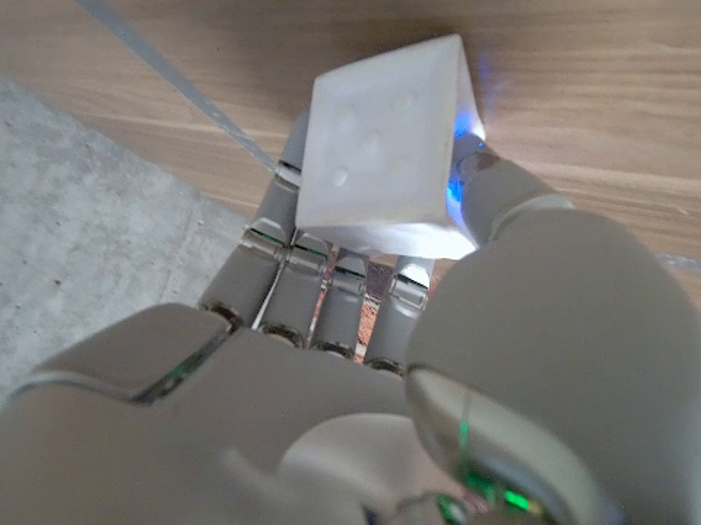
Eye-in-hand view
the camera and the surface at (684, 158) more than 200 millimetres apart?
No
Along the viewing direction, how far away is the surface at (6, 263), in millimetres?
315 millimetres
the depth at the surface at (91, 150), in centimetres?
35.5 centimetres
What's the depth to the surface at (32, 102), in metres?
0.309 metres
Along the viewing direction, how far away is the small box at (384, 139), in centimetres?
9.7 centimetres
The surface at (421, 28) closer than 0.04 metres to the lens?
No
